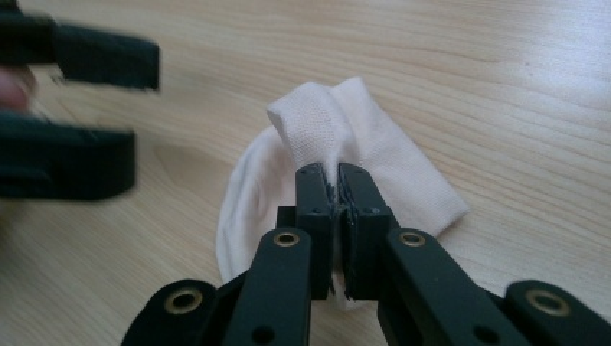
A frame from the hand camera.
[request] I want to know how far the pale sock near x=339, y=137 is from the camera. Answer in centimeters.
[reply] 10.0 centimeters
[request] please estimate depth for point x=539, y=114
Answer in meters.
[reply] 0.146 meters
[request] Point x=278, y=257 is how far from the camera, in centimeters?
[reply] 6.3 centimeters
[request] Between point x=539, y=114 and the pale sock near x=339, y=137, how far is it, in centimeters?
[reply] 11.0 centimeters
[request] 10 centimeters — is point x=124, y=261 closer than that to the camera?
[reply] no
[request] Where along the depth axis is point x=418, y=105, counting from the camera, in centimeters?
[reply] 16.1 centimeters
